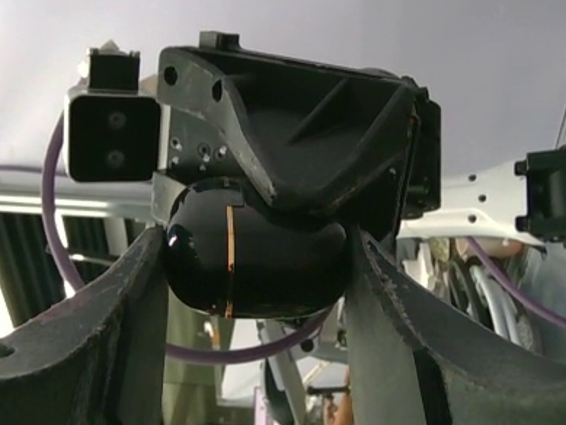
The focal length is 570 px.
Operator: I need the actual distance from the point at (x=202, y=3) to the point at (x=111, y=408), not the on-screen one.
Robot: 69.4 cm.
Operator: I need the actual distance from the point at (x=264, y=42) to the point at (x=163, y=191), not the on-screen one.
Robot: 53.9 cm.
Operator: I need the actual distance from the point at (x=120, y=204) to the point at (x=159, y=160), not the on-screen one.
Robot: 67.1 cm.
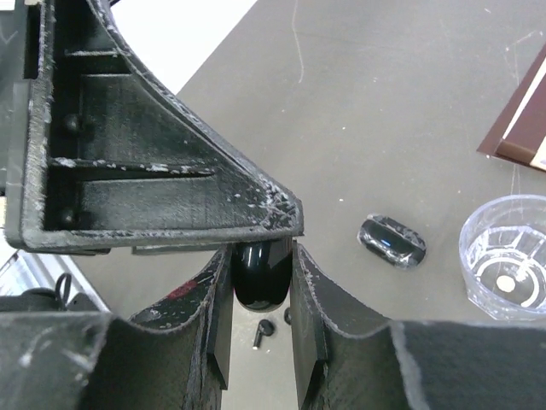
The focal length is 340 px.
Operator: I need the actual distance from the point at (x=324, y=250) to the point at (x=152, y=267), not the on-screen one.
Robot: 24.2 cm.
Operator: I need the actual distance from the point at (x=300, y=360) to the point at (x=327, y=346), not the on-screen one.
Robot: 4.3 cm.
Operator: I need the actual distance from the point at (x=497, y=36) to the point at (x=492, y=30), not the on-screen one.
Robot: 1.3 cm.
